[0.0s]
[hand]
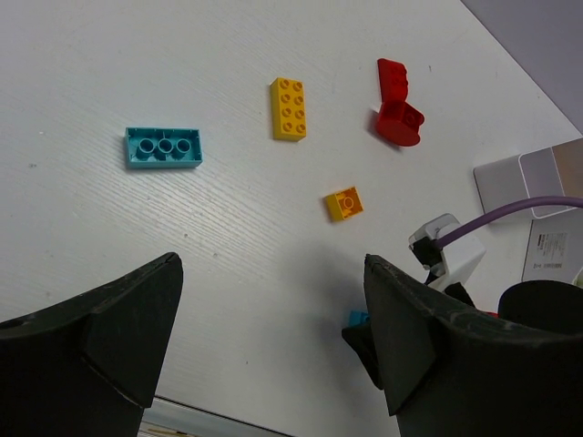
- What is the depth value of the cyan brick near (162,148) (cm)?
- 33.2 cm
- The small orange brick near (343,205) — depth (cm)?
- 40.2 cm
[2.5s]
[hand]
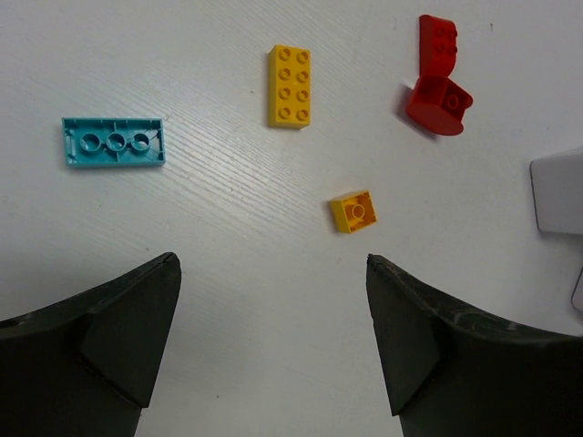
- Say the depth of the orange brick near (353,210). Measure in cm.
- 33.1 cm
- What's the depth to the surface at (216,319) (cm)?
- 29.9 cm
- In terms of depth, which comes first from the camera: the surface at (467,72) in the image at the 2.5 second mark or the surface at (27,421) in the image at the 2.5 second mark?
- the surface at (27,421) in the image at the 2.5 second mark
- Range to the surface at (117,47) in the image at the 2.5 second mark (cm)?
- 26.4 cm
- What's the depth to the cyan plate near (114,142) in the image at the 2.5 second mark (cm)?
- 25.5 cm
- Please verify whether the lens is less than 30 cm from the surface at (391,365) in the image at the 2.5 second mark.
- yes
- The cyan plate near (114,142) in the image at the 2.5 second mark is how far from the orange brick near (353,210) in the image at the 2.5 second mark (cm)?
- 20.7 cm
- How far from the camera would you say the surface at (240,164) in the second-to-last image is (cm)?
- 37.3 cm
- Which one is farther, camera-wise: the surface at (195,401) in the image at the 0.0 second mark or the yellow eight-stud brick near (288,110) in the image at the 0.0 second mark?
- the yellow eight-stud brick near (288,110) in the image at the 0.0 second mark
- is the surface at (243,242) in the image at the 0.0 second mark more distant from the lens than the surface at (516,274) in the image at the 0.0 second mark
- no
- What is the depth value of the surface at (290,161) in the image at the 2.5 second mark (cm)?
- 32.0 cm
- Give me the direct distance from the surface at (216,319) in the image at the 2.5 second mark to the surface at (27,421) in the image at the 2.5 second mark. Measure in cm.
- 23.6 cm
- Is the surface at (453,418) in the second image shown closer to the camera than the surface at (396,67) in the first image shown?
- yes
